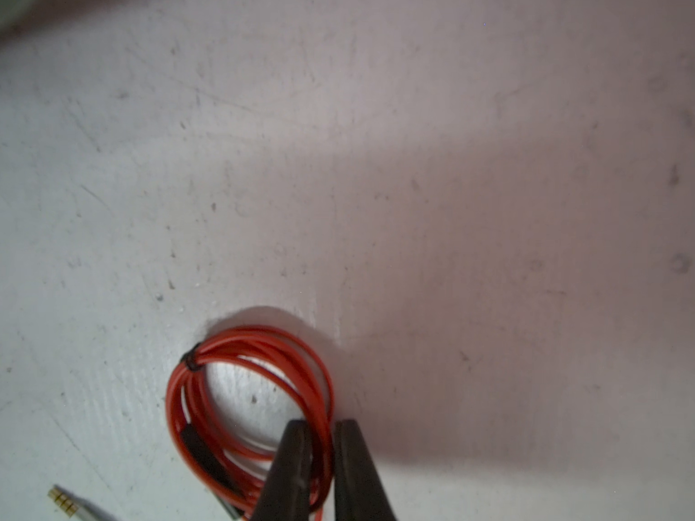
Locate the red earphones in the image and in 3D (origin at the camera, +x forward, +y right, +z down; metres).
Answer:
(199, 451), at (0.100, -0.051, 0.061)

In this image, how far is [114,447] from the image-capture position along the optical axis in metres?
0.112

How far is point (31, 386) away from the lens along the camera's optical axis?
0.359 feet

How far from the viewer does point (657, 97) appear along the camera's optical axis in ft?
0.261

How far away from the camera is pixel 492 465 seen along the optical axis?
0.333ft

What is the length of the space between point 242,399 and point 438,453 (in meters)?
0.068

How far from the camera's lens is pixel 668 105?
3.14 inches

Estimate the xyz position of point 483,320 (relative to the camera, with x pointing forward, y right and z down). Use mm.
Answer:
(93, 40, 17)

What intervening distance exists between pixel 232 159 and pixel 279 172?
0.047ft

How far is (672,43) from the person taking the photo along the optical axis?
77 millimetres

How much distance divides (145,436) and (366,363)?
0.291 feet

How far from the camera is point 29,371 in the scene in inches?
4.25

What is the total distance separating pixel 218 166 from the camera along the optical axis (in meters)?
0.089

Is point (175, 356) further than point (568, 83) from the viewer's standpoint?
Yes

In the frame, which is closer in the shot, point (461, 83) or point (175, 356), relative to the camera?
point (461, 83)

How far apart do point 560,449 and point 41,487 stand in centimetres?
19.9

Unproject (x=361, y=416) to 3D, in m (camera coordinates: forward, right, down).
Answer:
(0.102, 0.004, 0.049)
